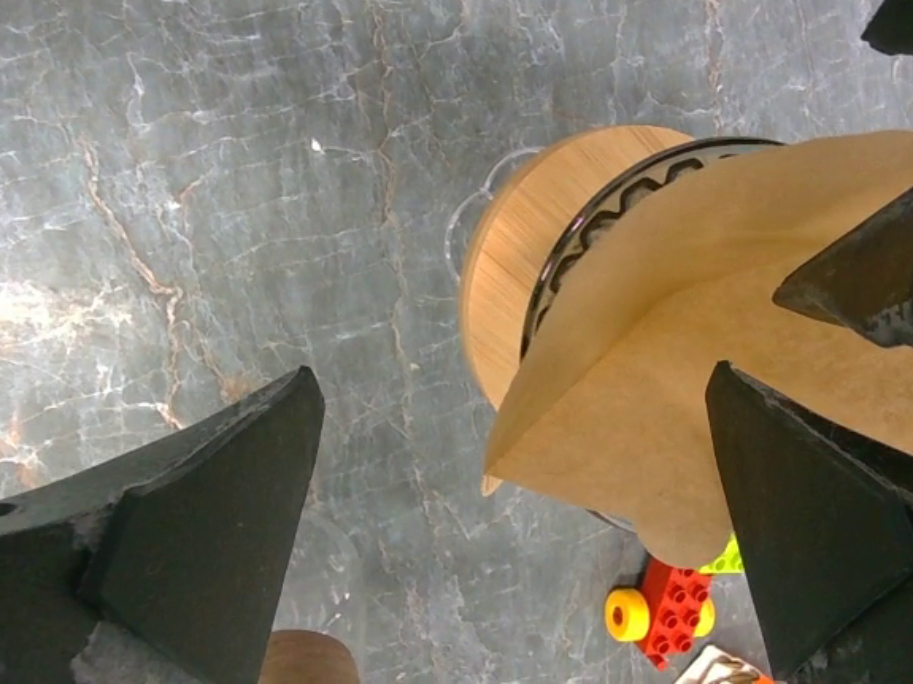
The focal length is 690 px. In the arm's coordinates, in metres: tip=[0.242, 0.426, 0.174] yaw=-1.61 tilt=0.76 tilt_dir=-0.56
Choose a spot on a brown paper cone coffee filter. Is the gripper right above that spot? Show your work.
Brown paper cone coffee filter: at (708, 310)
Spot straight below the gripper: (355, 259)
Gap right in the picture ≈ 0.048 m
Gap up in the picture ≈ 0.012 m, ignoring height (the point only appears below the landing spot because of the viewpoint)
Picture right, in the arm's axes = (cos(yaw), sin(yaw)) = (cos(-1.61), sin(-1.61)) = (-0.039, -0.999)
Picture up, in the arm's axes = (-sin(yaw), cos(yaw)) = (0.999, -0.039)
Move = gap right × picture right + gap up × picture up = 0.048 × (-0.039, -0.999) + 0.012 × (0.999, -0.039) = (0.010, -0.048) m
Goal = tip + move = (0.242, 0.426) + (0.010, -0.048) = (0.252, 0.378) m
Distance to move = √(0.010² + (-0.048)²) = 0.049 m
Lined up (within 0.02 m)? 0.049 ≥ 0.02, so no
